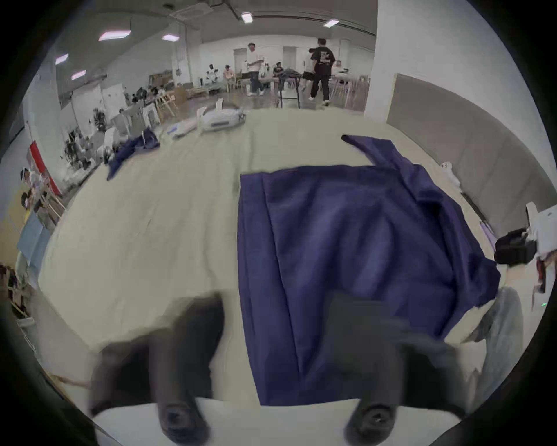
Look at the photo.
### distance from camera to pixel column 203, row 193? Reply in plain English.
Its depth is about 13.4 in.

### distance from camera to pixel column 250, row 119? Reply in plain English.
Its depth is about 26.0 in.

### distance from camera to pixel column 150, row 174? Reply in plain English.
Its depth is about 16.3 in.

### distance from camera to pixel column 191, row 274? Reply in plain English.
Its depth is about 9.3 in.

### distance from camera to pixel column 278, row 212? Reply in plain English.
Its depth is about 11.5 in.

